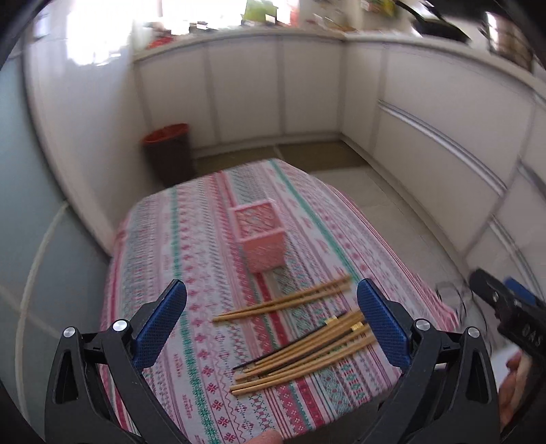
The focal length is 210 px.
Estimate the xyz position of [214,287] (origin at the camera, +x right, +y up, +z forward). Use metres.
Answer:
(-0.103, -0.113, 0.351)

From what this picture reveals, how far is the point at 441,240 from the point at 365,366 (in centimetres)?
72.9

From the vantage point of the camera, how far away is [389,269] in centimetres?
35.4

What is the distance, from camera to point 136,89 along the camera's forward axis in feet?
2.532

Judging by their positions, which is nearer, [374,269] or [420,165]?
[374,269]

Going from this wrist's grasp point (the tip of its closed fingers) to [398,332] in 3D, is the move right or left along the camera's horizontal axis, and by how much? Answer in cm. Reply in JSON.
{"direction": "right", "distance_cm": 4.9}

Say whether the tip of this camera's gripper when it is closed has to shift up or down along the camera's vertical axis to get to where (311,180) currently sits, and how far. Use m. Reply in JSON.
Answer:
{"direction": "up", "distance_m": 0.153}

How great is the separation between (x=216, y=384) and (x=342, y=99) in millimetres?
1465

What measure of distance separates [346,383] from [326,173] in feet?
3.267

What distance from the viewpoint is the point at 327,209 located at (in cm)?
48.1

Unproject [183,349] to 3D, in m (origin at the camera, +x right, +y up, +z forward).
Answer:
(-0.141, -0.198, 0.266)

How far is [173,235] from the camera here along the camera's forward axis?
44.3 cm

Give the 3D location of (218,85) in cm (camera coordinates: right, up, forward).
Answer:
(-29.6, 75.2, 94.6)

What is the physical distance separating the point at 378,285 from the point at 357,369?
157 mm

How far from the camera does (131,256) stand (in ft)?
1.308

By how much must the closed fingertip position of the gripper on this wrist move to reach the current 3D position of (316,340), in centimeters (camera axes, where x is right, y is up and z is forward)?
(6.5, -14.0, 14.6)

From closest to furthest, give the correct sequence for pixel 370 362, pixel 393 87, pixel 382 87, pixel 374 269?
pixel 370 362, pixel 374 269, pixel 393 87, pixel 382 87

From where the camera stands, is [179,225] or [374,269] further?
[179,225]

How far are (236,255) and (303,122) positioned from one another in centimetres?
111.0

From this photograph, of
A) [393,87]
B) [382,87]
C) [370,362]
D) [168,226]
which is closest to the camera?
[370,362]

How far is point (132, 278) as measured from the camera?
35.8cm

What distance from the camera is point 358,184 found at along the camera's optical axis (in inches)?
38.98

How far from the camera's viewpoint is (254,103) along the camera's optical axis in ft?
3.516

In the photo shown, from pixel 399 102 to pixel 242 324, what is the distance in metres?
0.995

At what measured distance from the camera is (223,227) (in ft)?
1.491

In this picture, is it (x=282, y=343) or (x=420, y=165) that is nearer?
(x=282, y=343)

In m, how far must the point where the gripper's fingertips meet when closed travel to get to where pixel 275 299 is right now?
0.220
